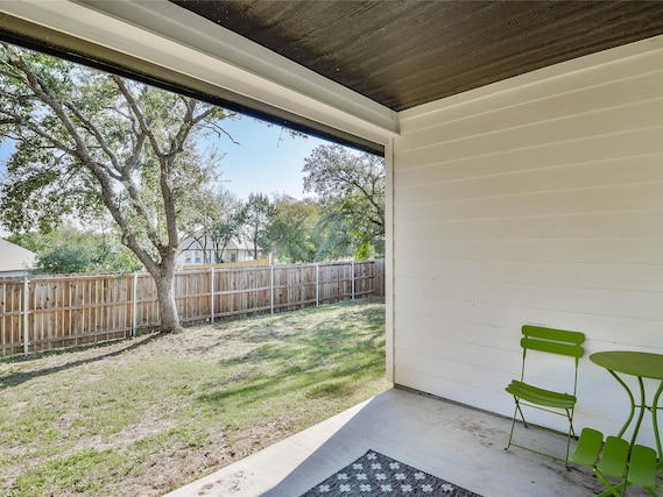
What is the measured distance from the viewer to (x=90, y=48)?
1564mm

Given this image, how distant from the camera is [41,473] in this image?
2092 millimetres

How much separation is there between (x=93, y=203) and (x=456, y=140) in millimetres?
4625

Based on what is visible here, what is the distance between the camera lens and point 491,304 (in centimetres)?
258

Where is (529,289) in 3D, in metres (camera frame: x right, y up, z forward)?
(1.50, -0.31, 2.40)

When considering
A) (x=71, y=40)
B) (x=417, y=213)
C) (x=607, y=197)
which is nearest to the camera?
(x=71, y=40)

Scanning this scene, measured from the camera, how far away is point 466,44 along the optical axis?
1.99 m

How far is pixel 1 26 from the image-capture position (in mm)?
1356

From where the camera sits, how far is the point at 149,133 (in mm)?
4643

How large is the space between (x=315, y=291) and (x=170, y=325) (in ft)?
11.1

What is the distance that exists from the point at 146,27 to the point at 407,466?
2.72 metres

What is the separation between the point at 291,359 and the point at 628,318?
3528 millimetres

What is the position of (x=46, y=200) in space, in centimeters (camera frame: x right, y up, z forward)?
(-342, 57, 398)

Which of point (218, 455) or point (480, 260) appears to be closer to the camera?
point (218, 455)

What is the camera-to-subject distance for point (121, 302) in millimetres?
4847

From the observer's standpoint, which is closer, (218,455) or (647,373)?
(647,373)

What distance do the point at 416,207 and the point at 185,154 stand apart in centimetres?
390

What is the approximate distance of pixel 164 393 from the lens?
10.8 ft

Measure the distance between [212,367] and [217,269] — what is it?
250cm

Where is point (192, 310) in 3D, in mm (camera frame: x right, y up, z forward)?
(-2446, -1095, 5800)

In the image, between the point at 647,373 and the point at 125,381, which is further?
the point at 125,381

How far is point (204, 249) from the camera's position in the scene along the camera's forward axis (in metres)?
8.18

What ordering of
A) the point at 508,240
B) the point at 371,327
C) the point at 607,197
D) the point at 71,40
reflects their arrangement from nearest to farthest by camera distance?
1. the point at 71,40
2. the point at 607,197
3. the point at 508,240
4. the point at 371,327
